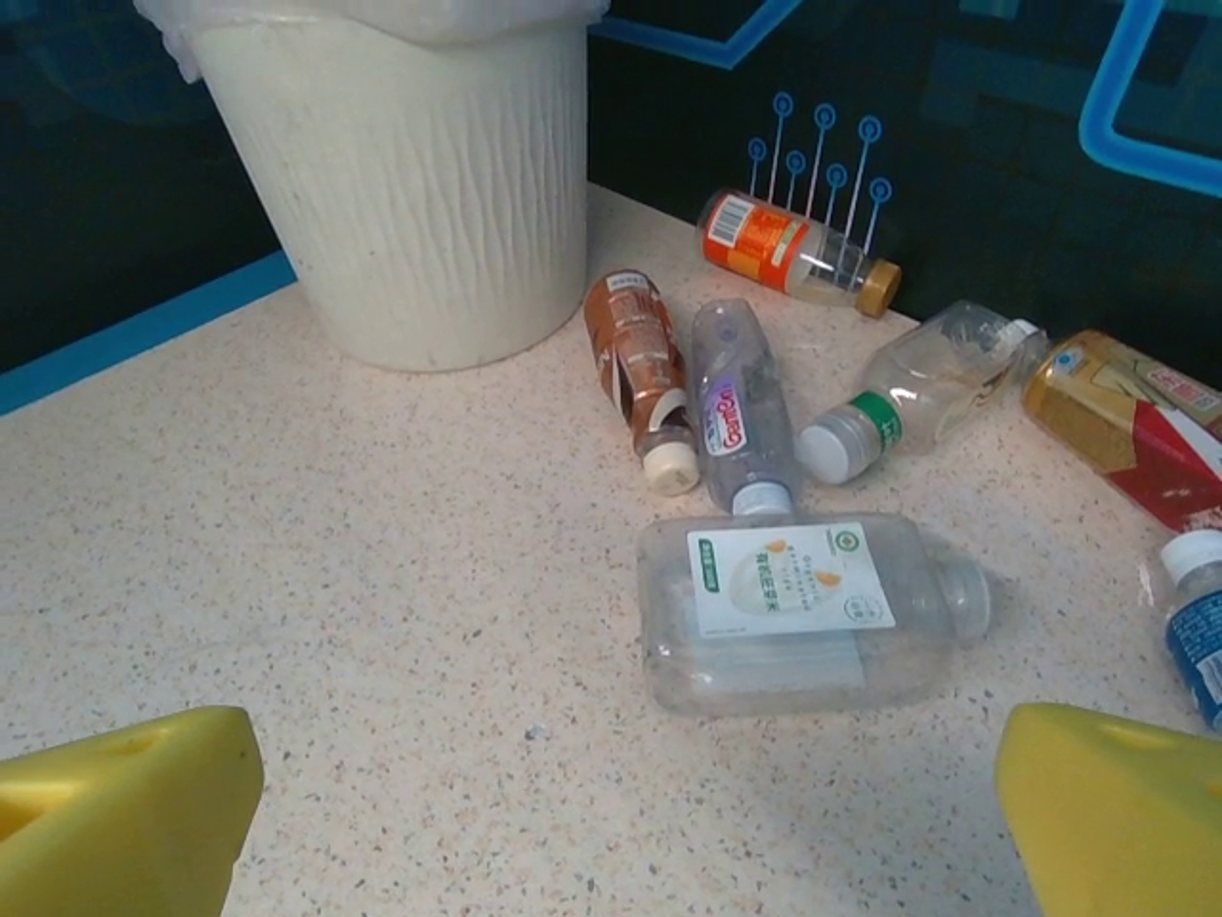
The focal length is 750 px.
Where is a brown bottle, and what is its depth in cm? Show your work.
Pixel: (636, 362)
Endpoints: (606, 395), (684, 371)
Size in the image = √((684 - 606)² + (395 - 371)²) = 82 px
Actual size ≈ 5.2 cm
Depth = focal length · actual size / size in the image = 750 · 5.2 / 82 = 47.6 cm
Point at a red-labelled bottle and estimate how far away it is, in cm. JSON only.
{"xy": [1117, 409], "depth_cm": 41.4}
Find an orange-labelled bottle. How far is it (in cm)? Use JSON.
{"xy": [793, 243], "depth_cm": 55.9}
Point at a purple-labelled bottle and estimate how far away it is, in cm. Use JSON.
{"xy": [736, 409], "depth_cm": 42.7}
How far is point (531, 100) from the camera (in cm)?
43.6
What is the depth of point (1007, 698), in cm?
35.6
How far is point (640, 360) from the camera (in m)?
0.466
